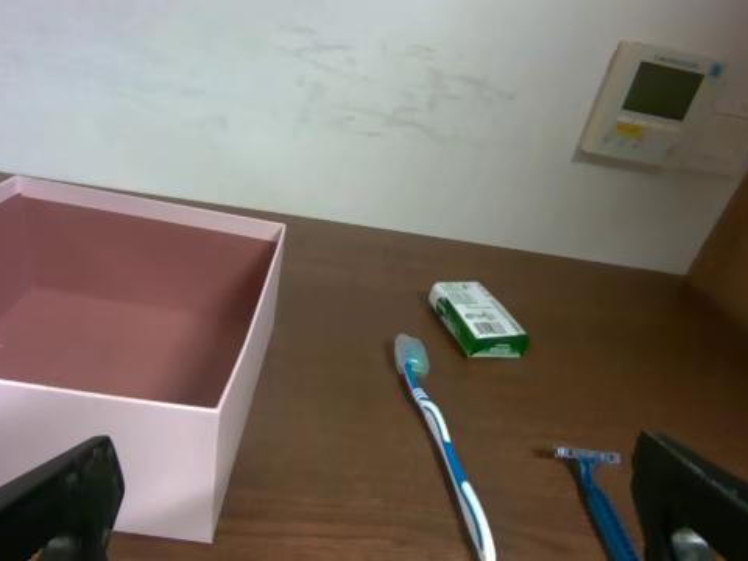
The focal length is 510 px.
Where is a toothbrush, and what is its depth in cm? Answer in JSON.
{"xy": [410, 352], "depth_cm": 39.6}
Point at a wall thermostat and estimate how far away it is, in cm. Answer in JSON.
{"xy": [653, 108], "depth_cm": 58.7}
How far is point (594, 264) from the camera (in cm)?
68.8
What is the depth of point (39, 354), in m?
0.33
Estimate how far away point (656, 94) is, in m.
0.58
